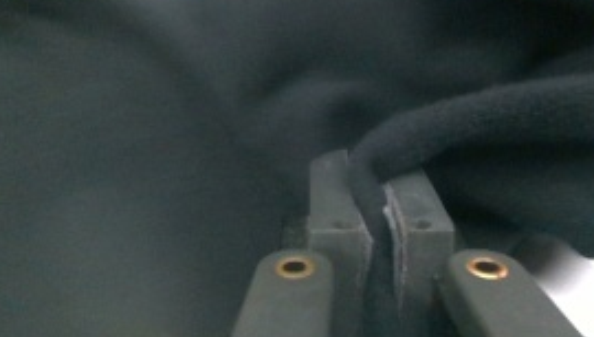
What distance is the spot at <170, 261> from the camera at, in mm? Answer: Roughly 145 mm.
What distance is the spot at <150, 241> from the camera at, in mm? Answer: Roughly 150 mm.
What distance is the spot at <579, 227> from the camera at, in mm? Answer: Roughly 111 mm.
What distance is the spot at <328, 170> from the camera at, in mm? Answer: Roughly 103 mm.
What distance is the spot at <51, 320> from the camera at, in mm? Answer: Roughly 138 mm.
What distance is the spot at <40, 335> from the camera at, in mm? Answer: Roughly 135 mm.
